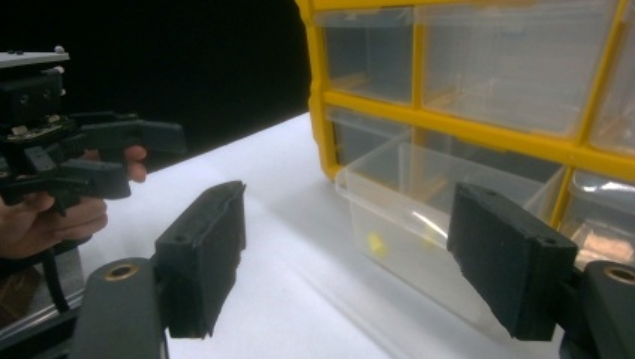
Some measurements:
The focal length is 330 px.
Of pixel <177, 89> and pixel <610, 240>, the more distant from the viewpoint is pixel <177, 89>.
The range from the camera to pixel <506, 83> is 0.22 m.
Comparing pixel <560, 293> with pixel <539, 198>, the object at greater depth is pixel <539, 198>.
Between pixel <352, 20> and pixel <508, 235>, the one closer to the camera is pixel <508, 235>.
The distance from pixel <539, 198> to pixel <508, 235> is 0.15 m.
The Euclidean distance from pixel <610, 240> to pixel <352, 20> measures 0.25 m.
The segment joining pixel <177, 89> and pixel <560, 293> has a length of 0.56 m.
